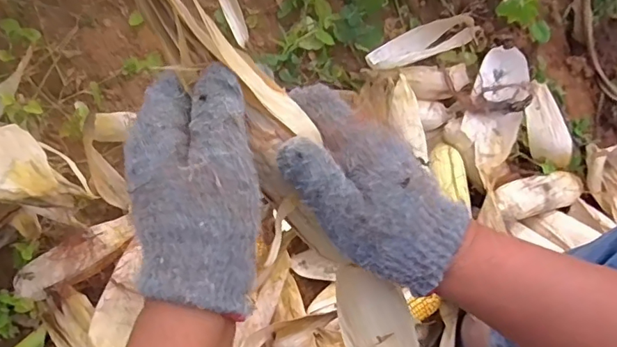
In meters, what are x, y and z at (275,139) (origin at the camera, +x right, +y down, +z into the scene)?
(-0.020, -0.019, 0.288)

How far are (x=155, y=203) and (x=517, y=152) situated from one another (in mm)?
745

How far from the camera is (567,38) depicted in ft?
3.051

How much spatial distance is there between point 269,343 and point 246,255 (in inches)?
19.02

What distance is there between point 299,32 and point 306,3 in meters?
0.058

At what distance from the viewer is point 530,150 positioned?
85.7cm

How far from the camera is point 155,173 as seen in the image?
0.799 feet

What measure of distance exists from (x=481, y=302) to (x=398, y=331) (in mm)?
79

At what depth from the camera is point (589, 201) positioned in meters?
0.880

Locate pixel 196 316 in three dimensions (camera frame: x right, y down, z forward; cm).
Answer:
(-5.6, 7.2, 24.0)

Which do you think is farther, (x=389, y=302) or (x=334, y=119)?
(x=389, y=302)

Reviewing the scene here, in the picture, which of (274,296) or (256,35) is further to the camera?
(256,35)

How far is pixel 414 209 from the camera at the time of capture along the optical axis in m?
0.294

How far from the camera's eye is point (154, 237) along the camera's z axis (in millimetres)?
244

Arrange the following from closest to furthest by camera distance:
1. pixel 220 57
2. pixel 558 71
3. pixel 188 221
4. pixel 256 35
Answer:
pixel 188 221
pixel 220 57
pixel 256 35
pixel 558 71

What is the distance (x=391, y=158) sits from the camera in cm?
30.4

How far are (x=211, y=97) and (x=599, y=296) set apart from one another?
0.243m

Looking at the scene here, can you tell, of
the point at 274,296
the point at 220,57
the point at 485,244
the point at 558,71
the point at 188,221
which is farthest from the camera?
the point at 558,71

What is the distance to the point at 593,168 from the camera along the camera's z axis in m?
0.879

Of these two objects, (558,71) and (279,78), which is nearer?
(279,78)

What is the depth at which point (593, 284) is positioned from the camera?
0.296 meters

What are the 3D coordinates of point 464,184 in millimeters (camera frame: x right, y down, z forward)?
(233, 19, 777)
